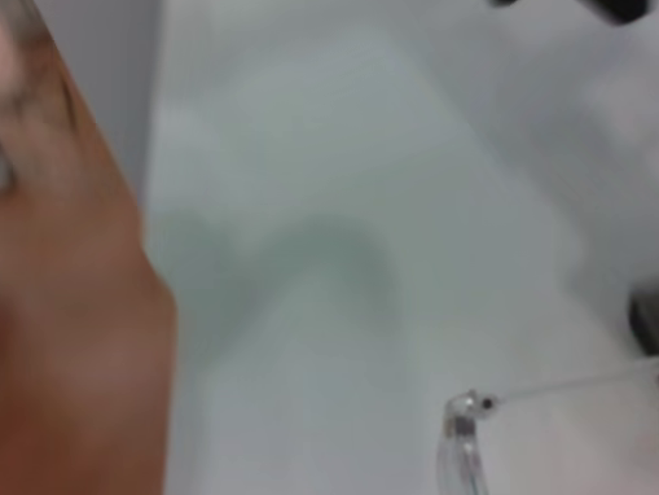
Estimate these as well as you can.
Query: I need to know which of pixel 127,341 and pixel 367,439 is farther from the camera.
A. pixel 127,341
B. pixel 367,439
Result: A
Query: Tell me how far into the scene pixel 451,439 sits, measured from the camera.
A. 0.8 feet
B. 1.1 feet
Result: B
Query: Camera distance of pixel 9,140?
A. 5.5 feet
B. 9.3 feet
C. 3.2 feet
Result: A
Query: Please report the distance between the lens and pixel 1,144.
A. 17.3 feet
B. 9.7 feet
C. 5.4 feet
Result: C
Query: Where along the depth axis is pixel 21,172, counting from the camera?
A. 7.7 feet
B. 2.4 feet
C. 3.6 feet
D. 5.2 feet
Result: D
